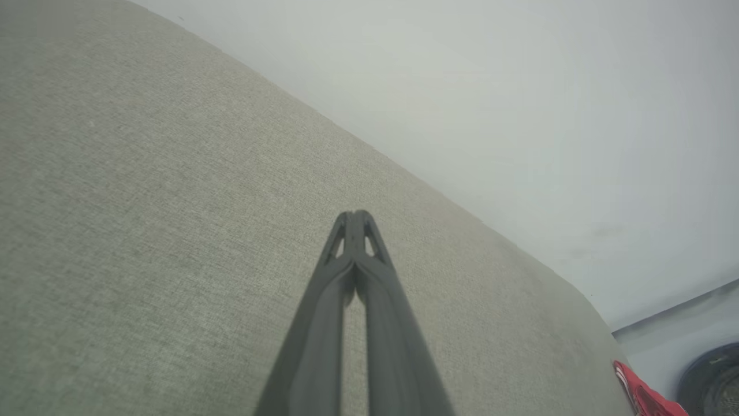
1. Distance of the spot at (x=507, y=295) from camera < 8.3 in? Reply YES or NO.
NO
2. Distance of the spot at (x=459, y=127) from camera < 11 in? Reply YES or NO.
NO
3. Distance of the spot at (x=574, y=81) from camera < 10 in? Reply YES or NO.
NO
4. Distance of the spot at (x=474, y=75) from camera < 40 in? Reply YES or NO.
YES
5. Distance of the spot at (x=656, y=220) from camera < 10 in? Reply YES or NO.
NO
6. Distance of the spot at (x=76, y=133) from camera < 4.3 in? Reply YES or NO.
NO
